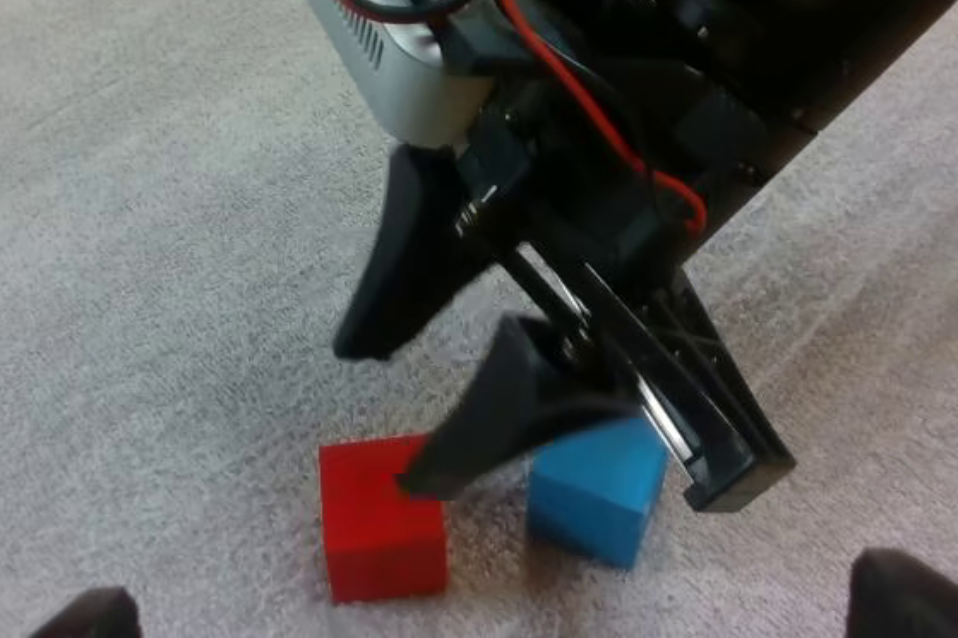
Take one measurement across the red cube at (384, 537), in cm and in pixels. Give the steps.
Actual size ≈ 5.3 cm
Edge pixels: (374, 442), (391, 597)
Size in pixels = √((391 - 374)² + (597 - 442)²) = 156 px
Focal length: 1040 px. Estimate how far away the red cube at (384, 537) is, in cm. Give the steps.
Depth = focal length × actual size / size in pixels = 1040 × 5.3 / 156 = 35.3 cm
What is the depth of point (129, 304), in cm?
46.2
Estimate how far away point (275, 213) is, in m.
0.496
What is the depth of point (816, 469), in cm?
39.2
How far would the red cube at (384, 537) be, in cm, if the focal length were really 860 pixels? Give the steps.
Depth = focal length × actual size / size in pixels = 860 × 5.3 / 156 = 29.2 cm
